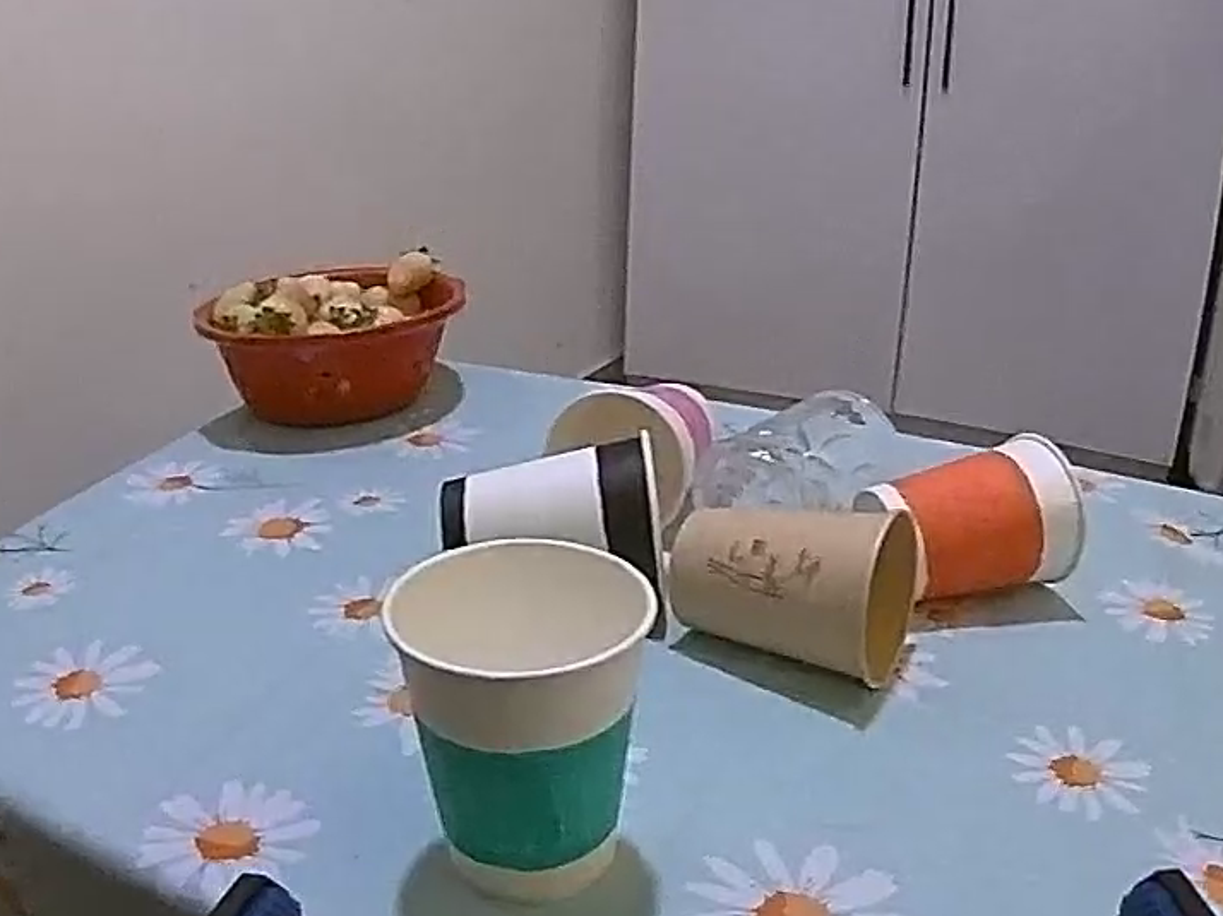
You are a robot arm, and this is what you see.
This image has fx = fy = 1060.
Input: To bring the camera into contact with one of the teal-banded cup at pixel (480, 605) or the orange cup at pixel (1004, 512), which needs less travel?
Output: the teal-banded cup
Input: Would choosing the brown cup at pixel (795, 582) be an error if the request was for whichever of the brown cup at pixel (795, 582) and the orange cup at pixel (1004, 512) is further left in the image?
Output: no
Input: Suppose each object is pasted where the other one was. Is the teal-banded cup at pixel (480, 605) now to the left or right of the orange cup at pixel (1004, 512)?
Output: right
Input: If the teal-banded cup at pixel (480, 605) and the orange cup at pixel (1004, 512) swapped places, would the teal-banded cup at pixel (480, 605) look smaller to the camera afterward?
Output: yes
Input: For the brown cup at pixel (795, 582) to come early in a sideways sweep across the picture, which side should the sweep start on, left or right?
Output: right
